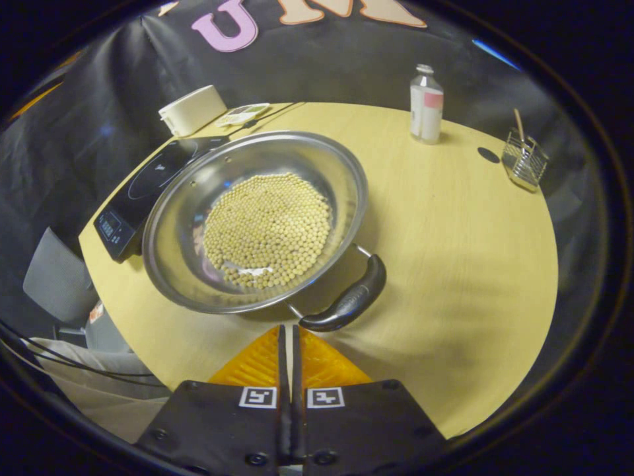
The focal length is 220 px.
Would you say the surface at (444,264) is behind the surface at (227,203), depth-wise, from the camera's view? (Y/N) N
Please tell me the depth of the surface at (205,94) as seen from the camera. 486 mm
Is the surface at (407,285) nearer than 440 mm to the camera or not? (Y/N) Y
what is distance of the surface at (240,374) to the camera 78 mm
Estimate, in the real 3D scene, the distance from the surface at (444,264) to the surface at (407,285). 60 mm
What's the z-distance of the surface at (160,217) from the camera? 213 mm
